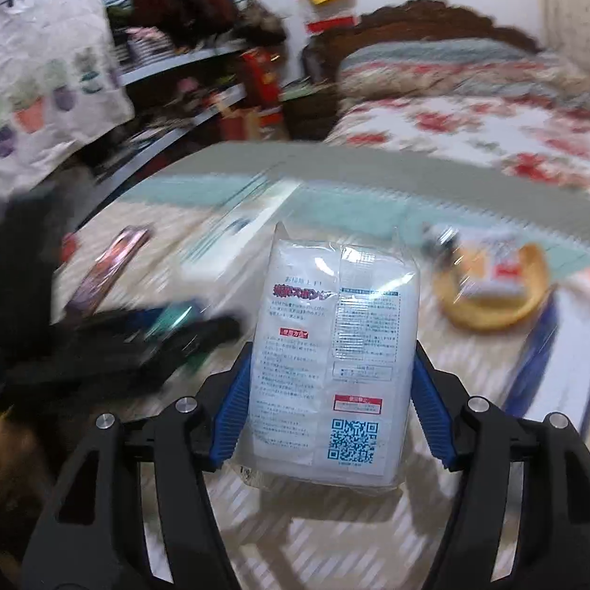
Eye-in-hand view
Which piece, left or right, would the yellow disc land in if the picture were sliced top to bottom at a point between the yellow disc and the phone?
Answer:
Right
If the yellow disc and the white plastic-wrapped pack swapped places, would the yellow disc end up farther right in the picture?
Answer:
No
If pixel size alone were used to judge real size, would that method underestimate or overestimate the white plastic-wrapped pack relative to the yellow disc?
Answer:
Overestimate
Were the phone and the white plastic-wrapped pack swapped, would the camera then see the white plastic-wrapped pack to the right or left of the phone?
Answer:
Left
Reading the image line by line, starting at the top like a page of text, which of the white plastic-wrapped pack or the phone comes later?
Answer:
The white plastic-wrapped pack
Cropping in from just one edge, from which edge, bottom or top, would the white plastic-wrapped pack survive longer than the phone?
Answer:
Top
